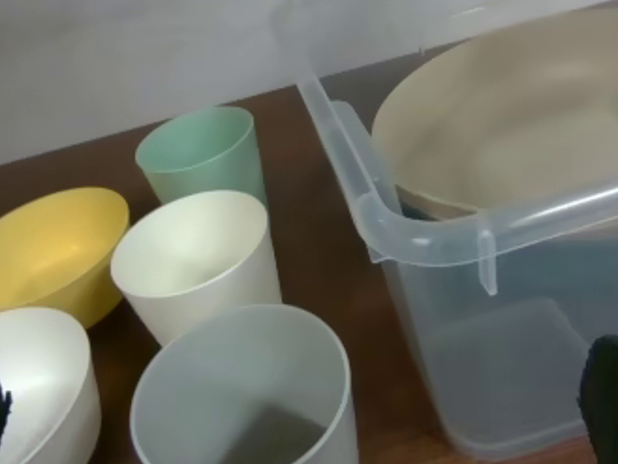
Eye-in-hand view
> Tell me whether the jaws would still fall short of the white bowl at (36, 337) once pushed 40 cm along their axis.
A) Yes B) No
B
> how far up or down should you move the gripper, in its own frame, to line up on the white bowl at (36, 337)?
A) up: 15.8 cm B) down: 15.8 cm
B
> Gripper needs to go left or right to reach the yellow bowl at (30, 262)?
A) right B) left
B
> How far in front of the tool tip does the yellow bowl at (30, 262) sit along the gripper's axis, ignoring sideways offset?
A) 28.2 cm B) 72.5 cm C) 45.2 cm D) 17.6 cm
A
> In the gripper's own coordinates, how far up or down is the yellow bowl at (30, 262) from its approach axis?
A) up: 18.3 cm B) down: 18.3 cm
B
